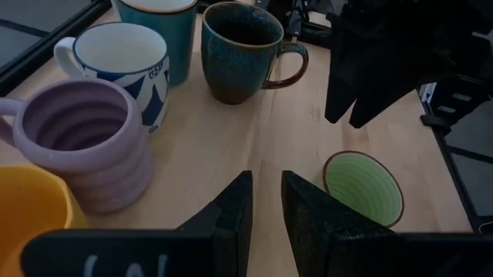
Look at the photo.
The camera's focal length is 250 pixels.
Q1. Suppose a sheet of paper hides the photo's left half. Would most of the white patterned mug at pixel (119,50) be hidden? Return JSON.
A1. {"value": "yes"}

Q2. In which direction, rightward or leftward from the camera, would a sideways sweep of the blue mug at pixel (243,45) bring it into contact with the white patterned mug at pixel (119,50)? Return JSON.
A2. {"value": "leftward"}

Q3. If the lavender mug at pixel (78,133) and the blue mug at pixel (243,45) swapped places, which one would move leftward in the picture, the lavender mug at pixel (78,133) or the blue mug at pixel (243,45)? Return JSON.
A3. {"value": "the blue mug"}

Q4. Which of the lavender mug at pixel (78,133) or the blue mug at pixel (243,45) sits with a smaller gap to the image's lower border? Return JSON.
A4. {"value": "the lavender mug"}

